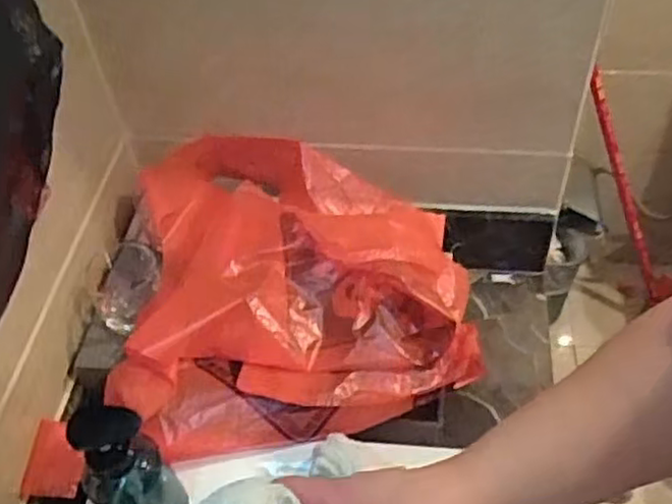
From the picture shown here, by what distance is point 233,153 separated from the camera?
863 millimetres

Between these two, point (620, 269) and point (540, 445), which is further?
point (620, 269)

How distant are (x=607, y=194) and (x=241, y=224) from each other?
3.631ft

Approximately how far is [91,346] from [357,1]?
0.444 meters

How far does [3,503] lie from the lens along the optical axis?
67.1 cm

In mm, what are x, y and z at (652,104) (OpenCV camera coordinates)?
(633, -296, 1419)

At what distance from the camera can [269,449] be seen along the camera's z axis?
70.5 cm

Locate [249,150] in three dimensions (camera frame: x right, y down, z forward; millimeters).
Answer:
(-101, -120, 859)

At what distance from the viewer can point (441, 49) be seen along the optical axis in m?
0.752

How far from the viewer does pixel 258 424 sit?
682 millimetres

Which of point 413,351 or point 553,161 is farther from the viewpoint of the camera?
point 553,161

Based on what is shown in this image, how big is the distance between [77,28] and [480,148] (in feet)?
1.473

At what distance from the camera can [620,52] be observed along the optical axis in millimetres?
1266

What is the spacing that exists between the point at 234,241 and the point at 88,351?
18.8 centimetres

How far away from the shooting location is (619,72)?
1.326 meters

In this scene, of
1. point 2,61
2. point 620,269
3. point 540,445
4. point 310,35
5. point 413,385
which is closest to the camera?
point 540,445

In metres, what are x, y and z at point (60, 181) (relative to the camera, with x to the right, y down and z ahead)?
(-0.281, -0.072, 0.751)

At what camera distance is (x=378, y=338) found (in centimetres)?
69.8

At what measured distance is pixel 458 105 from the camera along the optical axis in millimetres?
800

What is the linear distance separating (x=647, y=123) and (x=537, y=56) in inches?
32.77

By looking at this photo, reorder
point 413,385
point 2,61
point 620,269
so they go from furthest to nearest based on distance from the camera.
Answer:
point 620,269 → point 413,385 → point 2,61

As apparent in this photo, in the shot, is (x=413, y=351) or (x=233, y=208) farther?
(x=233, y=208)

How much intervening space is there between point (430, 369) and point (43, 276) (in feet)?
1.341
